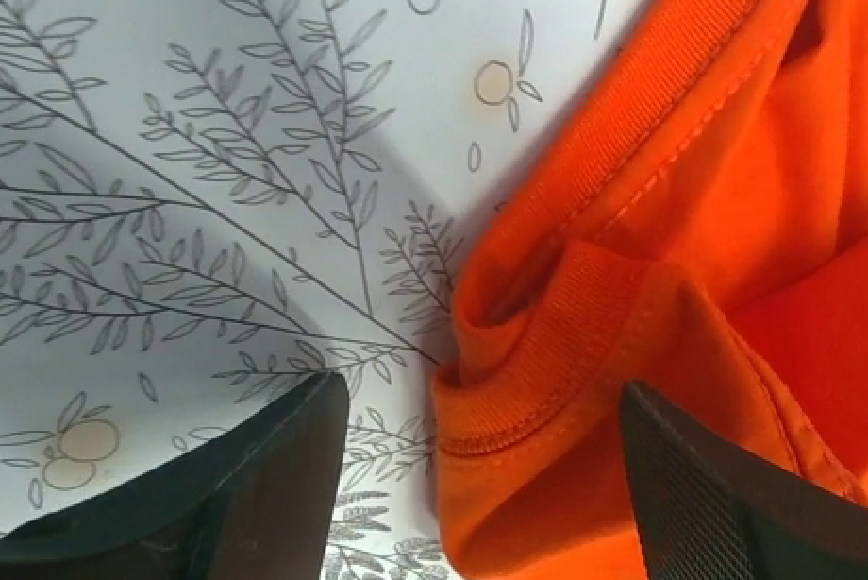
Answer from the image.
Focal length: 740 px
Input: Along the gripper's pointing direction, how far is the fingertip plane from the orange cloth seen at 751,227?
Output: Still 5.5 centimeters.
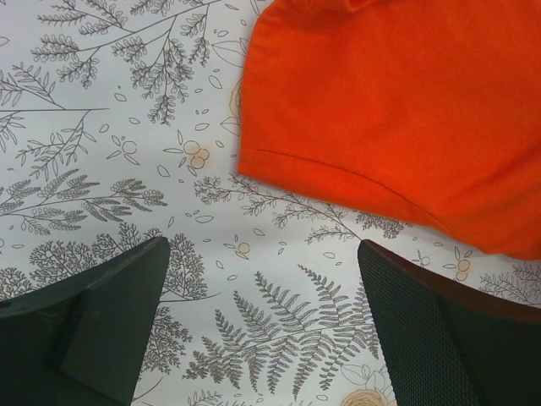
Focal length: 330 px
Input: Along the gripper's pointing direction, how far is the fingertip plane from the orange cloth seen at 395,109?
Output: Still 8.8 centimeters.
